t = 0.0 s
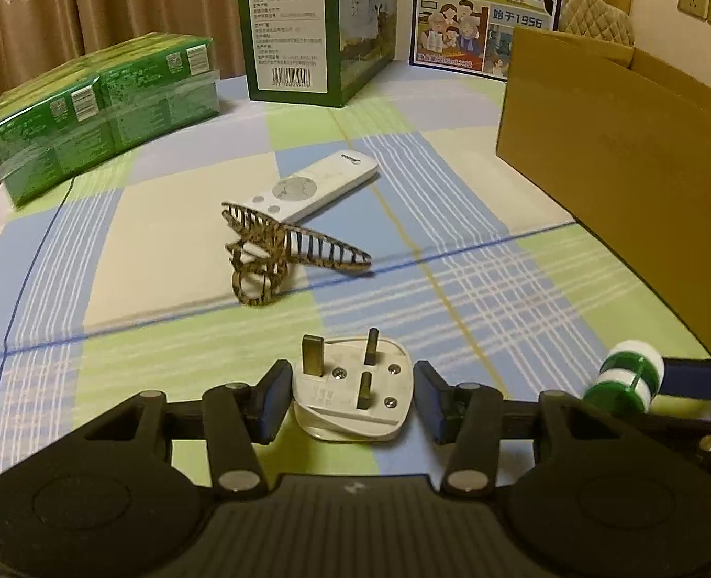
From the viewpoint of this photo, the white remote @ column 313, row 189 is 26.8 cm away.
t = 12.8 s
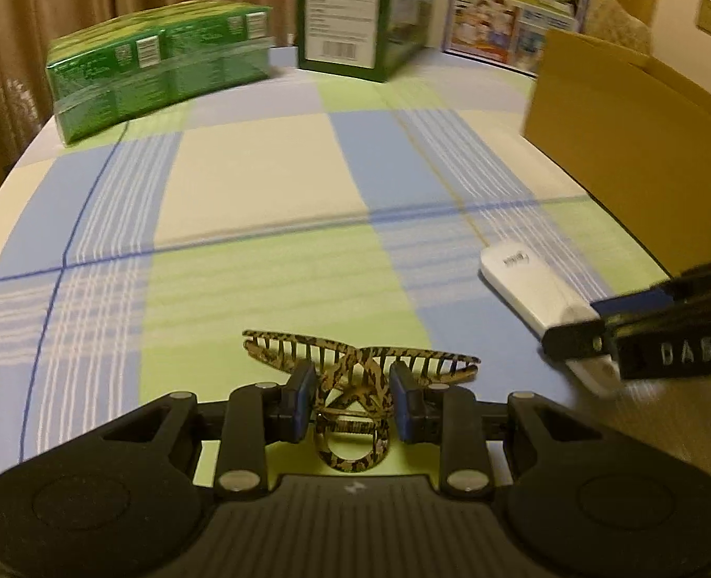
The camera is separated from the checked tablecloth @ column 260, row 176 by 28.6 cm.
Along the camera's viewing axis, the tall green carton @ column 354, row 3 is 37.1 cm out.
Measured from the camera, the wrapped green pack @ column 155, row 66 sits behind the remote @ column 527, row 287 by 11.5 cm.
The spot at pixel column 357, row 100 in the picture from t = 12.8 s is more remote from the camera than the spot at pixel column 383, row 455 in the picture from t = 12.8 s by 24.8 cm.
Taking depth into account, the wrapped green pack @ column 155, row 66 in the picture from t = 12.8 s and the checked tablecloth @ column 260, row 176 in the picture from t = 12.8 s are 20.5 cm apart.
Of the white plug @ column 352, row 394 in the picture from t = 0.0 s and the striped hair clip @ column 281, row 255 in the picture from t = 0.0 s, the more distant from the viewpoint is the striped hair clip.
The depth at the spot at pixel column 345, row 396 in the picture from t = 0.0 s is 15.0 cm.
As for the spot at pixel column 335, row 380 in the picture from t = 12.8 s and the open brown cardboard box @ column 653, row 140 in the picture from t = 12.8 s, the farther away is the open brown cardboard box @ column 653, row 140 in the picture from t = 12.8 s.
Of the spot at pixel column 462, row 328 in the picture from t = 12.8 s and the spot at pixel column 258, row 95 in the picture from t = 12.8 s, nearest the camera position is the spot at pixel column 462, row 328 in the picture from t = 12.8 s.
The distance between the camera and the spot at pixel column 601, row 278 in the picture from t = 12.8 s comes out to 23.7 cm.
